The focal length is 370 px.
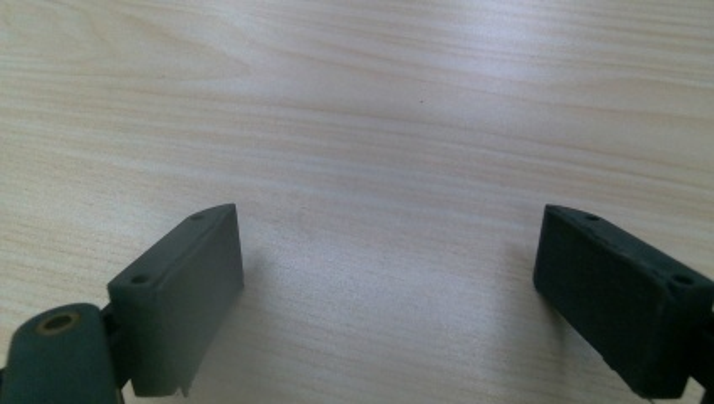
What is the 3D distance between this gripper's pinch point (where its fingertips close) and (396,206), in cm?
0.8

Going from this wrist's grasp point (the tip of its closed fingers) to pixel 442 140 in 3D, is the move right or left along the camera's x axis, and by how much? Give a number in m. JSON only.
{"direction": "right", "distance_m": 0.022}

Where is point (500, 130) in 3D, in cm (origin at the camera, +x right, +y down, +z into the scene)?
(5.2, -2.6, 13.3)

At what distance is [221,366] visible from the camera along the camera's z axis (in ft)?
0.308

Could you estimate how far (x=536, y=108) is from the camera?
0.138 meters

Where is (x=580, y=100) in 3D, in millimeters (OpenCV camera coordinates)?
(86, -39, 140)

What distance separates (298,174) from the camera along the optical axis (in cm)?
12.2

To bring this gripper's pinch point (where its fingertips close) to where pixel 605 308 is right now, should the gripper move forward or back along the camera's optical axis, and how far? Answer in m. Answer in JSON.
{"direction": "back", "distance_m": 0.042}

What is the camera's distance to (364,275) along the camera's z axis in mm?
106

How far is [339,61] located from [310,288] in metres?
0.093

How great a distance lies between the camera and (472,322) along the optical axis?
0.329 feet

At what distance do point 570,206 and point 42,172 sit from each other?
0.174 m

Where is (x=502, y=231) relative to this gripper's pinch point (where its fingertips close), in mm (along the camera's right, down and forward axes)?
(37, 3, 1)

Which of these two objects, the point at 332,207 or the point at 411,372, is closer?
the point at 411,372

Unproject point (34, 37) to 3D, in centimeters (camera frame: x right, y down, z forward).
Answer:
(-13.5, -6.9, 15.3)

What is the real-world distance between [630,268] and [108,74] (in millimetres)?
177

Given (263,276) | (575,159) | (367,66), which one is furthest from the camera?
(367,66)

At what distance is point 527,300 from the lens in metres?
0.103

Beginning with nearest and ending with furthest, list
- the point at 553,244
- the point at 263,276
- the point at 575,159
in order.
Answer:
the point at 553,244, the point at 263,276, the point at 575,159

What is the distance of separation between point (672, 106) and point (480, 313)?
0.117m

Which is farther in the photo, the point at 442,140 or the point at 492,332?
the point at 442,140

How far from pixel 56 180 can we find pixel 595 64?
0.676 ft

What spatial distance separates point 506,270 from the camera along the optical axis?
0.108 metres

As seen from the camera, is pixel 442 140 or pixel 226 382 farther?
pixel 442 140

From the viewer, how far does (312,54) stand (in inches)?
5.90

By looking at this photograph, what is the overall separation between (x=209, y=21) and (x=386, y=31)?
7.7cm

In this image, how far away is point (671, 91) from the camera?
5.66 inches
